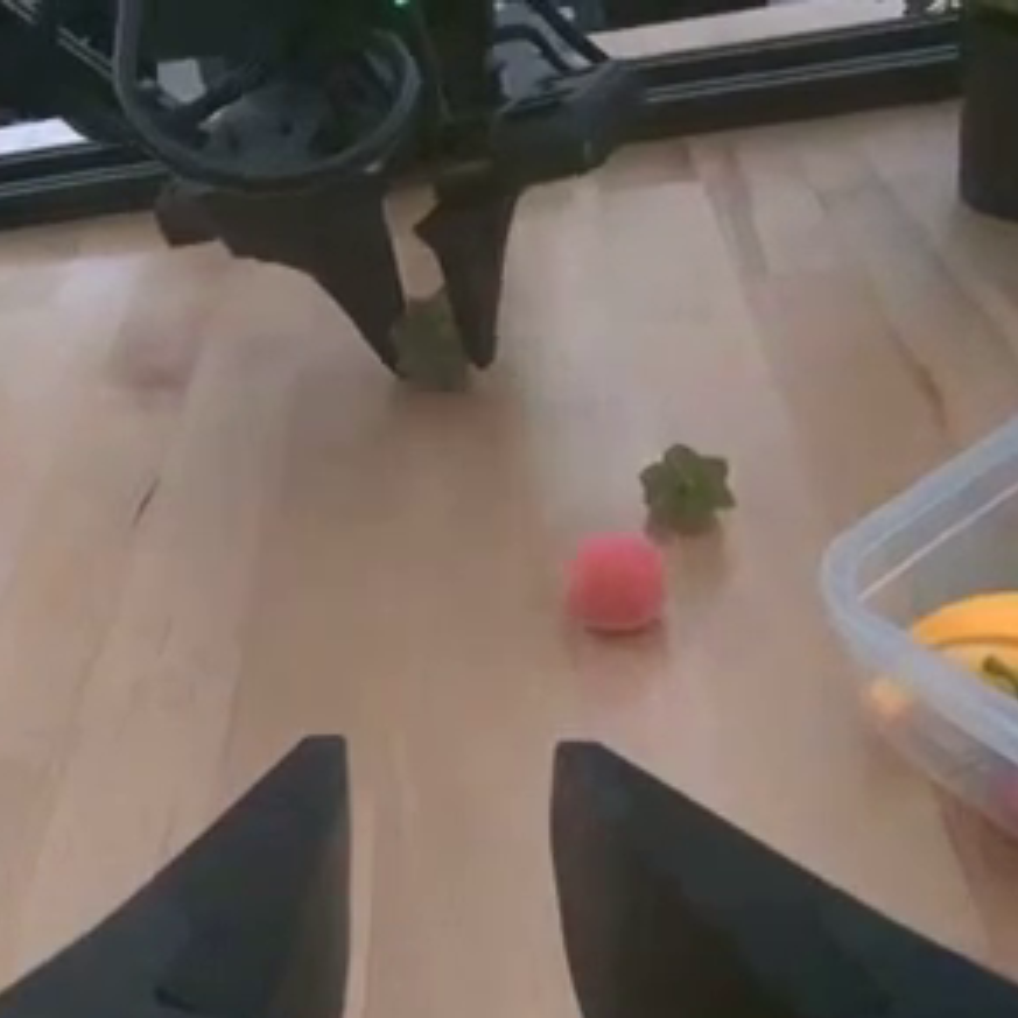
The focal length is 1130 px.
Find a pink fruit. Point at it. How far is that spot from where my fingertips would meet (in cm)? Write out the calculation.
Where the fingertips would meet: at (455, 819), depth ≈ 10.9 cm
Pink fruit: at (613, 596), depth ≈ 33.0 cm
Forward = object depth - fingertip depth = 33.0 - 10.9 = 22.1 cm
Right of the fingertips ≈ 6.8 cm
Down from the fingertips ≈ -2.7 cm
Straight-line distance = √(forward² + right² + down²) = √(22.1² + 6.8² + (-2.7)²) = 23.3 cm
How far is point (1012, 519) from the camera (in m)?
0.299
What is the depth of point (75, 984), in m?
0.061
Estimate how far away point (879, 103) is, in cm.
58.9
